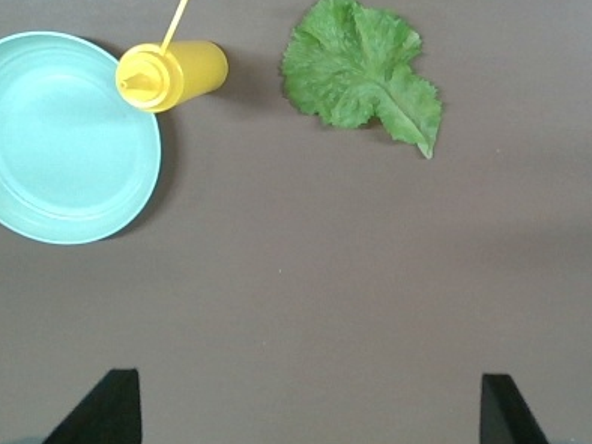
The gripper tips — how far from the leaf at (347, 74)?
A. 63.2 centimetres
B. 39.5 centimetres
B
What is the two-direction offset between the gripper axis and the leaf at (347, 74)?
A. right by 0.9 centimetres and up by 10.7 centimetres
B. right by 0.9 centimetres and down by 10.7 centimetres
A
